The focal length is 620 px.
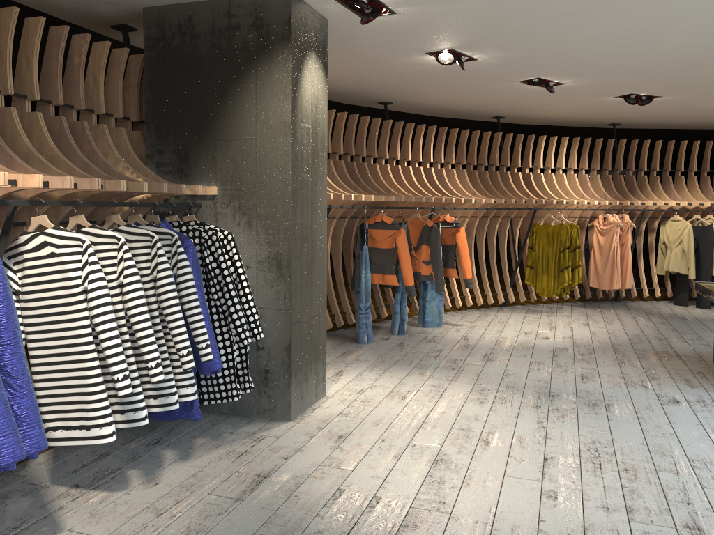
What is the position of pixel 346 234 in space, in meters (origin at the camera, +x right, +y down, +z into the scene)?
(-0.12, -0.27, 7.37)

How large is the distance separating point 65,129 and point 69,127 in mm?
236

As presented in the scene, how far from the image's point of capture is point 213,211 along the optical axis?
4.17 m

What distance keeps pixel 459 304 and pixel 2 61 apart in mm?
6236

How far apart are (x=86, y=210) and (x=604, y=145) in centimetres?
1297

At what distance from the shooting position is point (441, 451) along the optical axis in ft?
11.9

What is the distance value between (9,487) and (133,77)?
2820mm

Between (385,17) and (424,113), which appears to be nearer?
(385,17)

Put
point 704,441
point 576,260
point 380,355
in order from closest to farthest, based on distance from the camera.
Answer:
1. point 704,441
2. point 380,355
3. point 576,260

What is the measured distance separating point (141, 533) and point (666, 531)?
230 cm

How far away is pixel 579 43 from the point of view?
5059 millimetres

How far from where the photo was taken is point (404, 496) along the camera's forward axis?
3046mm

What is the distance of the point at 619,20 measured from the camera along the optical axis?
4.44 meters

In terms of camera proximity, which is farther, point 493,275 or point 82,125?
point 493,275

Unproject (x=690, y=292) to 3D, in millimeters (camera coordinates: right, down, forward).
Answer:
(5907, 626, 10945)

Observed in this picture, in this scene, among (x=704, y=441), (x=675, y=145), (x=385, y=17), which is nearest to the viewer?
(x=704, y=441)

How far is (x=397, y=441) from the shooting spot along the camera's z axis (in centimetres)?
377

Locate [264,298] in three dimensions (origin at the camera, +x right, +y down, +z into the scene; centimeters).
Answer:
(-61, 28, 410)

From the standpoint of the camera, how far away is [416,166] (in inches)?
320

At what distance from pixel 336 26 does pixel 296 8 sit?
74 centimetres

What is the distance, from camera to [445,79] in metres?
6.48

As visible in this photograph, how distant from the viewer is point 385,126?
25.1ft

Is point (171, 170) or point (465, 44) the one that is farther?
point (465, 44)
